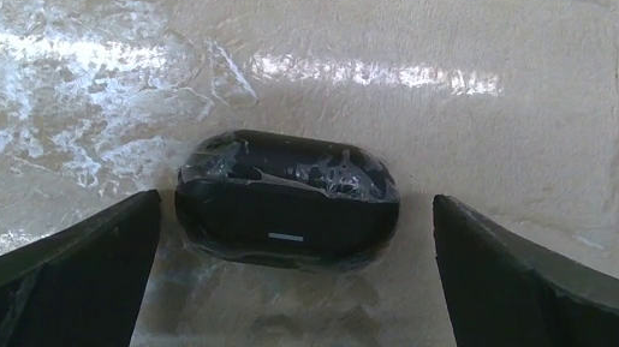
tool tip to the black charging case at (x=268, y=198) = 2 cm.
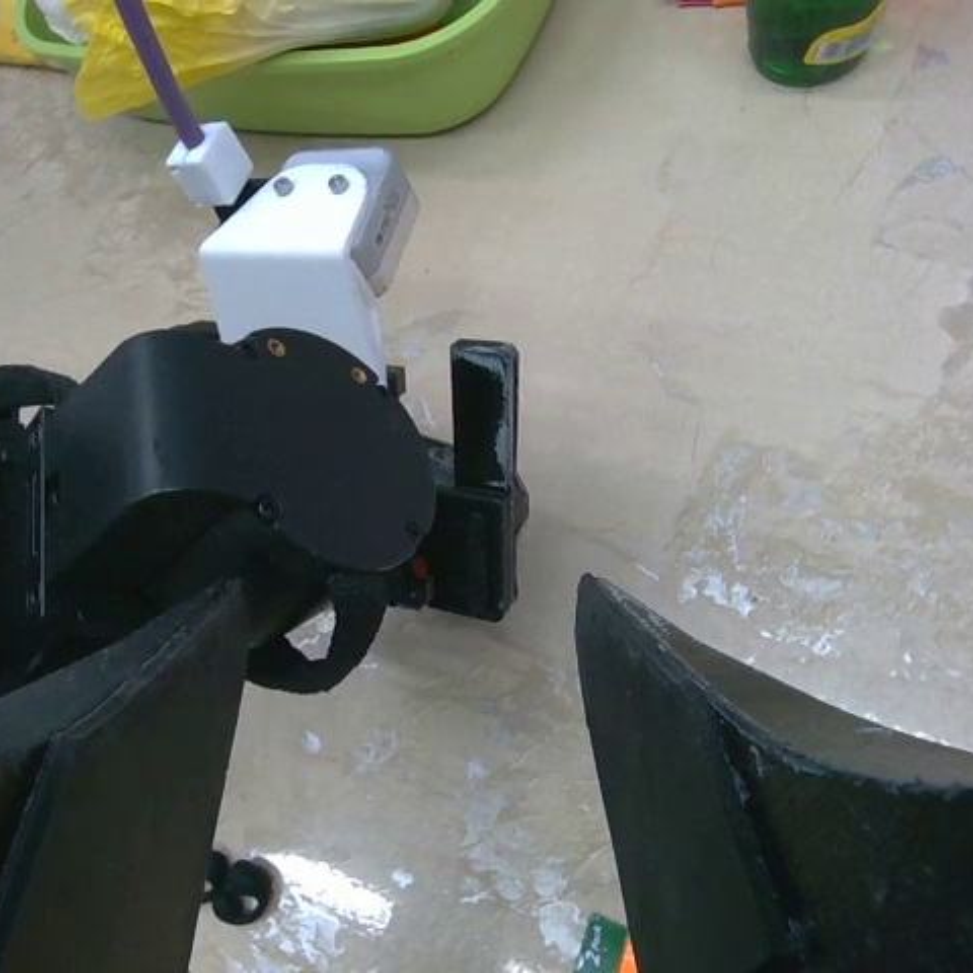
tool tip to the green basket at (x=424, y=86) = 36 cm.
